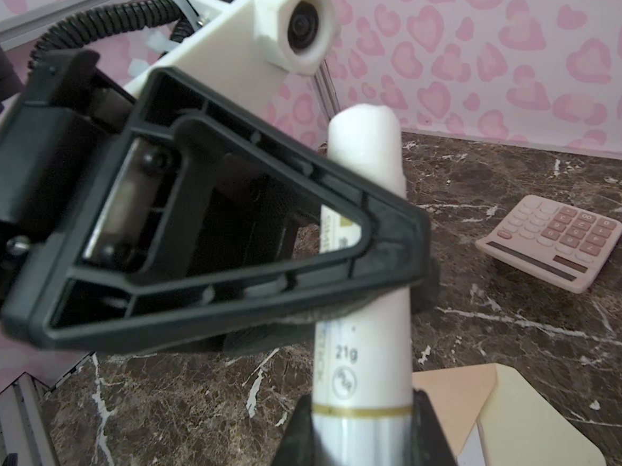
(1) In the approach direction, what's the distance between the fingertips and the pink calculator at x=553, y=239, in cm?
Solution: About 28.9 cm
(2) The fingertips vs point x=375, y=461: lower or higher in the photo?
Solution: Higher
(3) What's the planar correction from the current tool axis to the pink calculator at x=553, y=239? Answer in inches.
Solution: 9.4 in right; 6.4 in down
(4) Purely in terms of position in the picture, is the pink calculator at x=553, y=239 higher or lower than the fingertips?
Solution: Higher
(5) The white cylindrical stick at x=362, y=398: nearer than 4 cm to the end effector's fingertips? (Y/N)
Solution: Y
